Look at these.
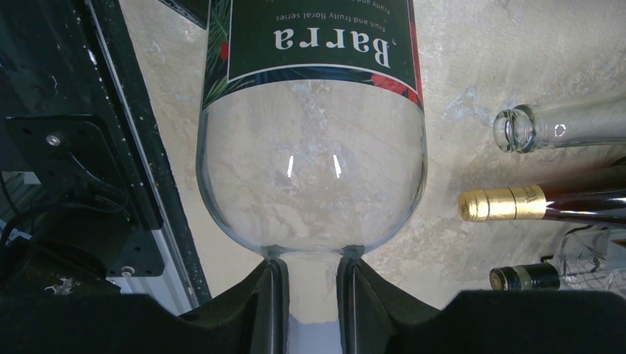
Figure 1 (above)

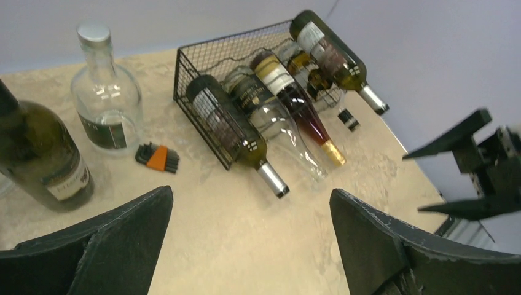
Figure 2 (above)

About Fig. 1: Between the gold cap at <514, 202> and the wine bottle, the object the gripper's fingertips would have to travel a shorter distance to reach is the gold cap.
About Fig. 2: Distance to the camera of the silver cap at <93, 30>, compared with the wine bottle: closer.
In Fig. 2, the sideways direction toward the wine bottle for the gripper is left.
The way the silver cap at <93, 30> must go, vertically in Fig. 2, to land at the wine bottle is down.
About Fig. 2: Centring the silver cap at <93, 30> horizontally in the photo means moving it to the right.
